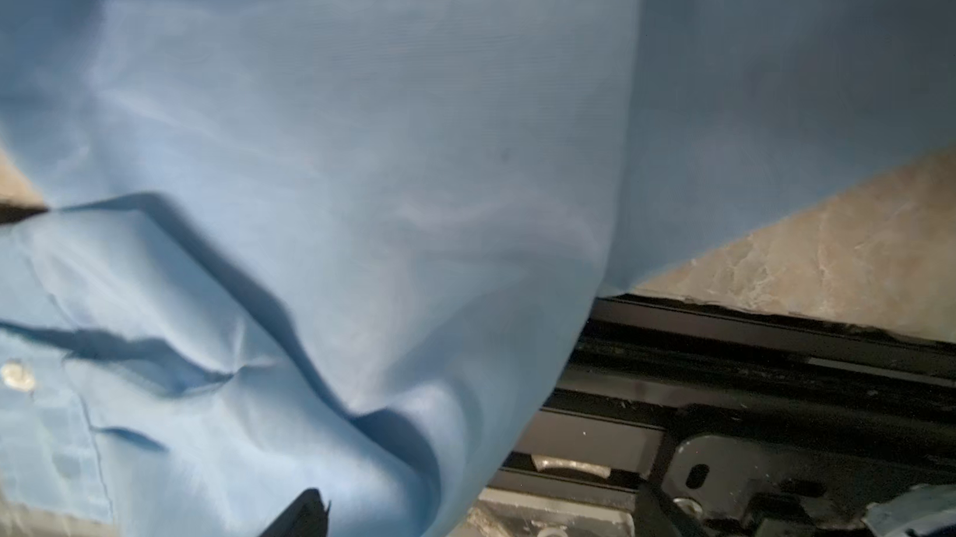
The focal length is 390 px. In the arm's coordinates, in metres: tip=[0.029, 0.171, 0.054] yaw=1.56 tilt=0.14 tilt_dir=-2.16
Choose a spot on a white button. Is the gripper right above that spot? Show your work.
White button: pixel (17, 377)
Where the gripper would land: (487, 387)
Gap right in the image ≈ -0.161 m
Gap up in the image ≈ 0.004 m
Image right, in the arm's axes = (cos(yaw), sin(yaw)) = (cos(1.56), sin(1.56)) = (0.011, 1.000)
Image up, in the arm's axes = (-sin(yaw), cos(yaw)) = (-1.000, 0.011)
Move = gap right · image right + gap up · image up = -0.161 · (0.011, 1.000) + 0.004 · (-1.000, 0.011) = (-0.006, -0.161) m
Goal = tip + move = (0.029, 0.171) + (-0.006, -0.161) = (0.023, 0.010) m
Distance to move = √((-0.006)² + (-0.161)²) = 0.161 m
Lined up (within 0.02 m)? 0.161 ≥ 0.02, so no
